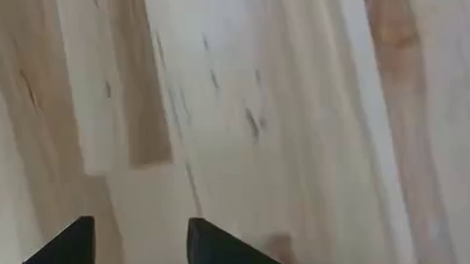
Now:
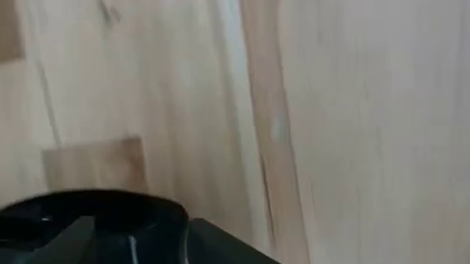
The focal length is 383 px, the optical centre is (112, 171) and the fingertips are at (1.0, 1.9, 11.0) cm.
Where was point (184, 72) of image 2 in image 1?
[333, 175]
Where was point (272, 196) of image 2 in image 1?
out of view
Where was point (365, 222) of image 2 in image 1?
out of view
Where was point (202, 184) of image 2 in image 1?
out of view
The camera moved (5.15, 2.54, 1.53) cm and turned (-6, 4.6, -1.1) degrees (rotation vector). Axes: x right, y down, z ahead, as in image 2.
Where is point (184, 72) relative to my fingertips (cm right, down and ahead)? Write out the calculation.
Same point in image 1: (333, 175)
Lens distortion: small
With the camera's turn undone = (333, 175) rotated by (6, -4.6, 1.1) degrees = (295, 139)
Shift in x = 295 - 184 = 111 px
Pixels from centre = 295 - 112 = 183 px
Depth = (focal length × move right - pixels from centre × move ahead) / shift = (383 × 5.15 - 183 × 1.53) / 111 = (1972.45 - 279.99) / 111 = 1692.46 / 111 = 15.2 cm
Right of the camera = (x - centre x) × depth / focal length = (184 - 112) × 15.2 / 383 = 2.9 cm
Down from the camera = (y - centre y) × depth / focal length = (72 - 171) × 15.2 / 383 = -3.9 cm
Offset = (right, down, depth) - fingertips = (2.9, -3.9, 15.2) - (1.0, 1.9, 11.0) = (1.9, -5.8, 4.2) cm
Would the fingertips close on that exact spot? no
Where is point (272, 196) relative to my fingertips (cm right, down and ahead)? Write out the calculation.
Same point in image 1: out of view, so can't triangulate
Estimated depth ≈ 14.7 cm
Right of the camera = (x - centre x) × depth / focal length = (272 - 112) × 14.7 / 383 = 6.1 cm
Down from the camera = (y - centre y) × depth / focal length = (196 - 171) × 14.7 / 383 = 1.0 cm
Offset = (right, down, depth) - fingertips = (6.1, 1.0, 14.7) - (1.0, 1.9, 11.0) = (5.1, -0.9, 3.7) cm
Would the fingertips close on that exact spot? no
